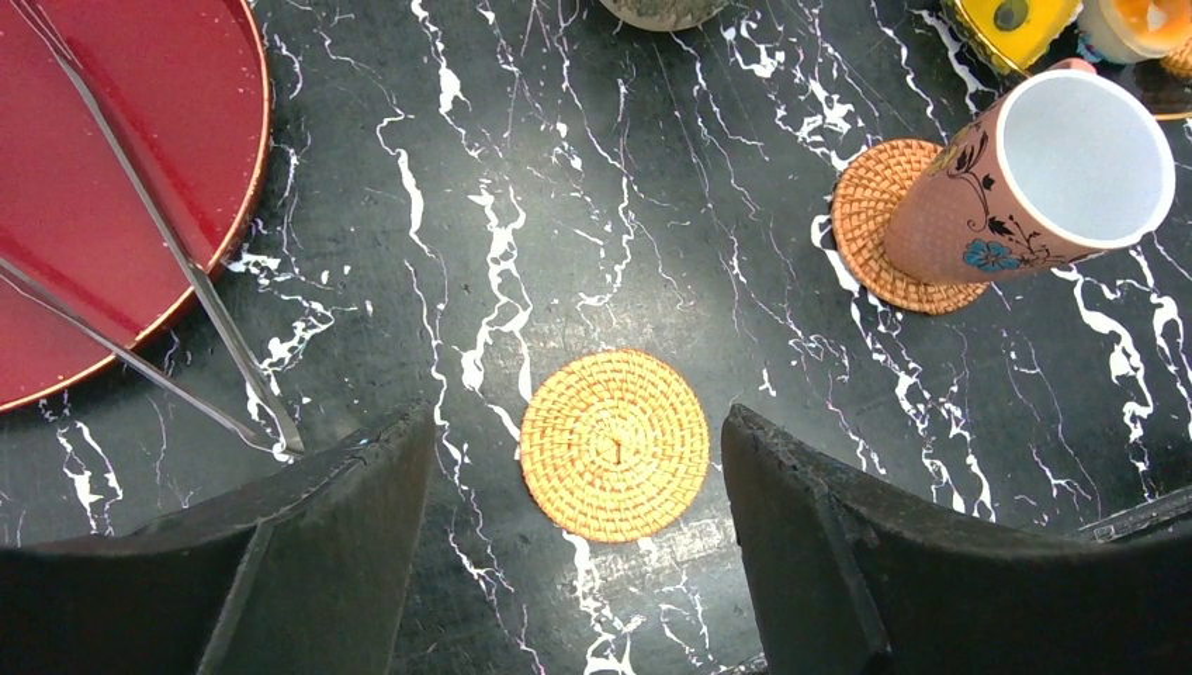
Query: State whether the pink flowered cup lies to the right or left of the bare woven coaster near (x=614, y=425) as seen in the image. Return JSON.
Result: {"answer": "right"}
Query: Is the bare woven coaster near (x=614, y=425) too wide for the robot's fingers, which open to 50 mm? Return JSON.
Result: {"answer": true}
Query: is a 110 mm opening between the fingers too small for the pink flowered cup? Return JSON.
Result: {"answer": false}
